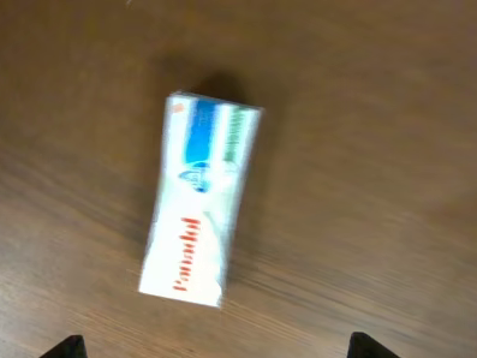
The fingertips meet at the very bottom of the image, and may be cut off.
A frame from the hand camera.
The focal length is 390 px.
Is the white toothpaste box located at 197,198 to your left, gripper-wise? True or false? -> true
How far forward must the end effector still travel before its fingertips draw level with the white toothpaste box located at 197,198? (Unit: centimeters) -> 13 centimeters
